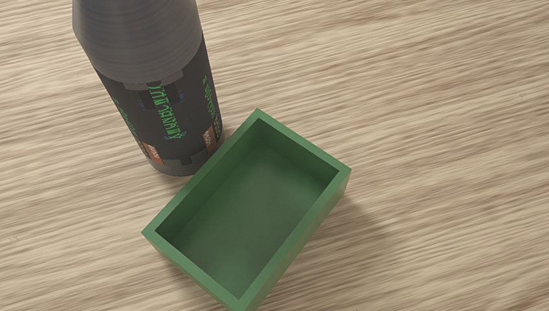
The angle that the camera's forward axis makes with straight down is 27°.
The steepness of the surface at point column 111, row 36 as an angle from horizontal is 67°.
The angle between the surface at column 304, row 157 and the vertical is 0°.
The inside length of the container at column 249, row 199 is 9 cm.
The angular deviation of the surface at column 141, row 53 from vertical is 23°.
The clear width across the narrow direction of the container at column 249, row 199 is 6 cm.
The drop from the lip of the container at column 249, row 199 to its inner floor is 3 cm.
